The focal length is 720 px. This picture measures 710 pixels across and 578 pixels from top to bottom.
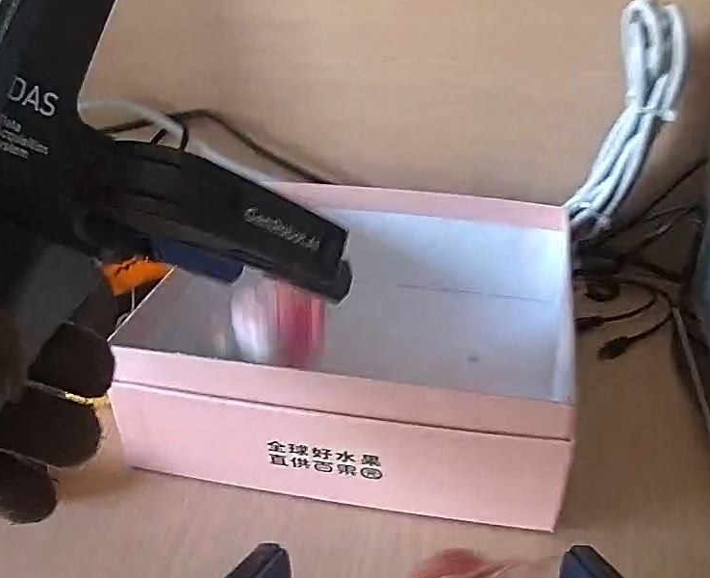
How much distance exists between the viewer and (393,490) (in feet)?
0.965

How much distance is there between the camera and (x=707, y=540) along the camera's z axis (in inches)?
10.99

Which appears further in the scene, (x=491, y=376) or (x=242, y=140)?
(x=242, y=140)

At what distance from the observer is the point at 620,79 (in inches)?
16.86

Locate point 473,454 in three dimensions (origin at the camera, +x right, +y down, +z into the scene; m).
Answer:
(0.047, 0.065, 0.275)

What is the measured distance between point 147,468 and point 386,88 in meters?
0.287

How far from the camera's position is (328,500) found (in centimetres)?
30.5

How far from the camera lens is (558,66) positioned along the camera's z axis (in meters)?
0.434

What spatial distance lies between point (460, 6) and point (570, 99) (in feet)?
0.307

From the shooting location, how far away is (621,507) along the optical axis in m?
0.302

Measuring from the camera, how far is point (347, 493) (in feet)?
0.987

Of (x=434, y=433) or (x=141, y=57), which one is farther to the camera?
(x=141, y=57)

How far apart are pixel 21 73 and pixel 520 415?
0.206m

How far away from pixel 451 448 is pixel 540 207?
0.198 m

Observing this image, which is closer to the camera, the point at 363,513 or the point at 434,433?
the point at 434,433

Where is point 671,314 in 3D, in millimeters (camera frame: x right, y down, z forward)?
(204, 12, 431)

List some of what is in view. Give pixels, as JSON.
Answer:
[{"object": "white cord", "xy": [644, 116]}]

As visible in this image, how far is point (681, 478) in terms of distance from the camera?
31.6 cm
